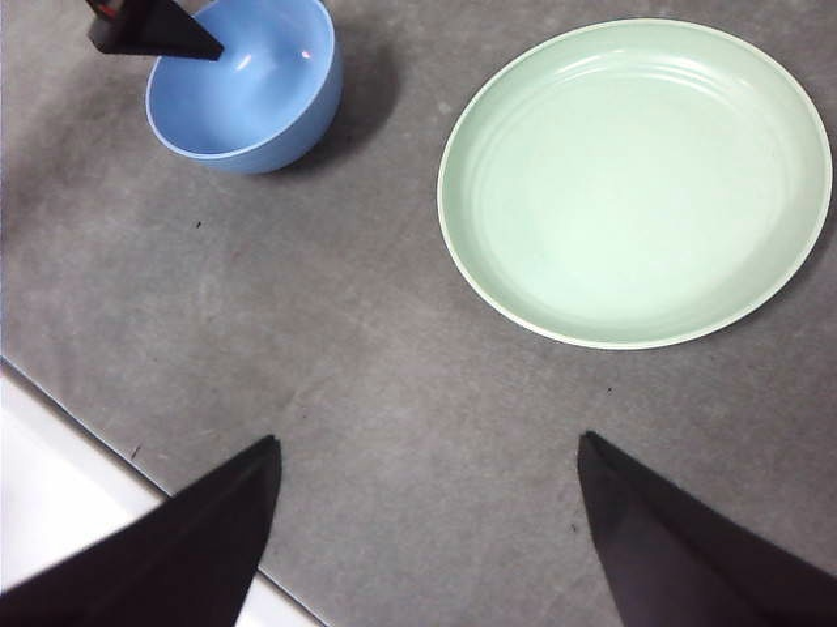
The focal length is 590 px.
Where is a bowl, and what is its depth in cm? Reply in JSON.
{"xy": [249, 98], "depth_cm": 43.2}
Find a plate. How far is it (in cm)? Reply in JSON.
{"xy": [634, 176], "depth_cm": 33.8}
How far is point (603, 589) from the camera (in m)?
0.280
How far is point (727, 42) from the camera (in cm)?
32.5
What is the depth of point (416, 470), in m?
0.321
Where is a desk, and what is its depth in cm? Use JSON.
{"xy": [392, 366], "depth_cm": 34.4}
